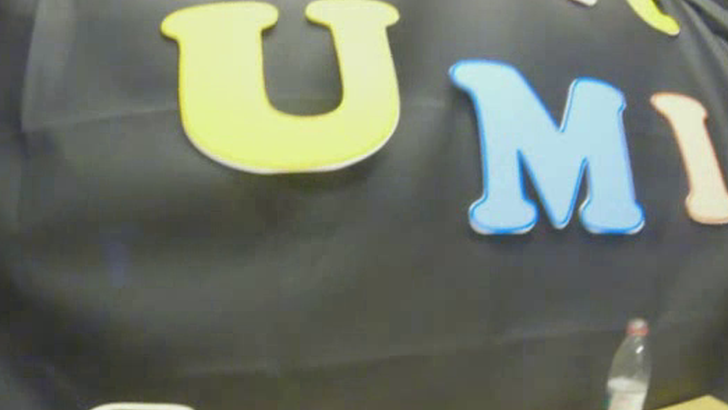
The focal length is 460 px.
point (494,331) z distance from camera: 63.7 centimeters
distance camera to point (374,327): 60.2 centimeters
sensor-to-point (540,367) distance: 63.7 centimeters
